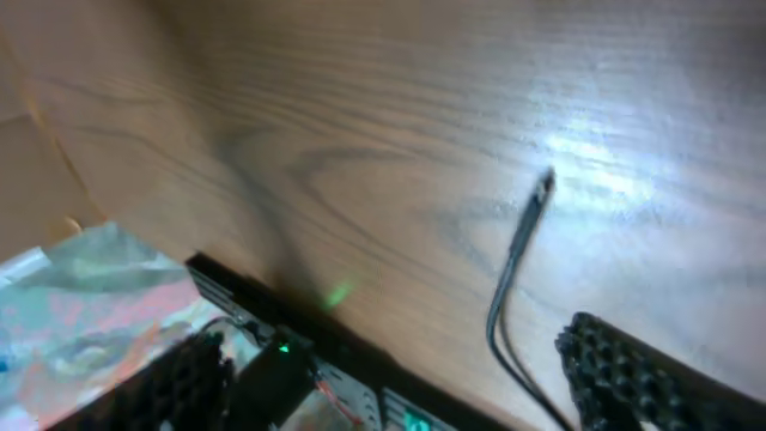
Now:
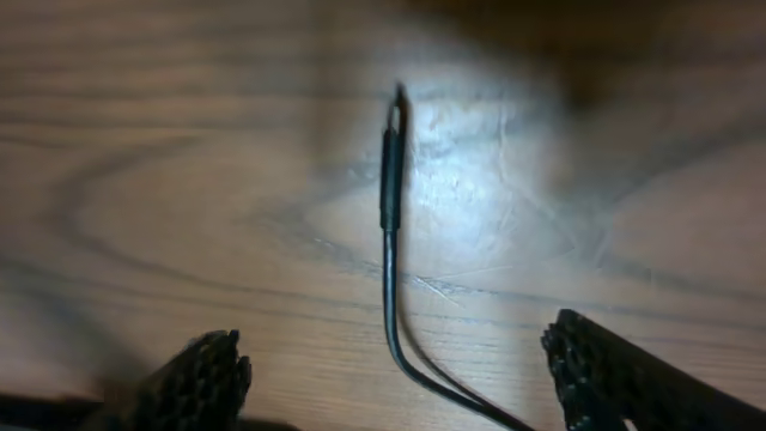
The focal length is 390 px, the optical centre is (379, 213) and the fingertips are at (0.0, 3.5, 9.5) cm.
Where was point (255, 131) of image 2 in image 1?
[445, 163]
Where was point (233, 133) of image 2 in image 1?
[431, 160]
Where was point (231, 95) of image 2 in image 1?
[438, 138]
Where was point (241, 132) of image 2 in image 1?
[435, 161]
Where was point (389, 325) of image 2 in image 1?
[492, 315]
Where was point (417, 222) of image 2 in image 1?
[535, 255]
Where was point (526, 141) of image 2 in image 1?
[630, 230]
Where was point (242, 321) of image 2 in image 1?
[387, 272]
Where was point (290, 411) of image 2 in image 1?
[393, 345]
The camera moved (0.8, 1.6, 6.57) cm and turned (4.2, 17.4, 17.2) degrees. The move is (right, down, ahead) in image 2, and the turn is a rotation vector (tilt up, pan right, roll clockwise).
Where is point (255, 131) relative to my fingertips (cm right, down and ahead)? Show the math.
Same point in image 1: (445, 163)
Lens distortion: small
With the camera's turn undone = (445, 163) rotated by (-4.2, -17.4, -17.2) degrees = (314, 192)
Shift in y = 192 − 131 = 61 px
Pixels from centre = 192 − 213 = -21 px
Depth = (focal length × move down − pixels from centre × move ahead) ÷ shift = (390 × 1.6 − (-21) × 6.57) ÷ 61 = (624 − (-137.97)) ÷ 61 = 761.97 ÷ 61 = 12.5 cm
Right of the camera = (x − centre x) × depth ÷ focal length = (255 − 379) × 12.5 ÷ 390 = -4.0 cm
Down from the camera = (y − centre y) × depth ÷ focal length = (131 − 213) × 12.5 ÷ 390 = -2.6 cm
From the fingertips = (right, down, depth) − fingertips = (-4.0, -2.6, 12.5) − (0.0, 3.5, 9.5) = (-4.0, -6.1, 3.0) cm
If I closed now, would that point be between the fingertips? no
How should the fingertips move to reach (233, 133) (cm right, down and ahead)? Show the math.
Same point in image 1: (431, 160)
Lens distortion: small
With the camera's turn undone = (431, 160) rotated by (-4.2, -17.4, -17.2) degrees = (299, 193)
Shift in x = 299 − 233 = 66 px
Pixels from centre = 299 − 379 = -80 px
Depth = (focal length × move right − pixels from centre × move ahead) ÷ shift = (390 × 0.8 − (-80) × 6.57) ÷ 66 = (312 − (-525.6)) ÷ 66 = 837.6 ÷ 66 = 12.7 cm
Right of the camera = (x − centre x) × depth ÷ focal length = (233 − 379) × 12.7 ÷ 390 = -4.8 cm
Down from the camera = (y − centre y) × depth ÷ focal length = (133 − 213) × 12.7 ÷ 390 = -2.6 cm
From the fingertips = (right, down, depth) − fingertips = (-4.8, -2.6, 12.7) − (0.0, 3.5, 9.5) = (-4.8, -6.1, 3.2) cm
If I closed now, would that point be between the fingertips? no
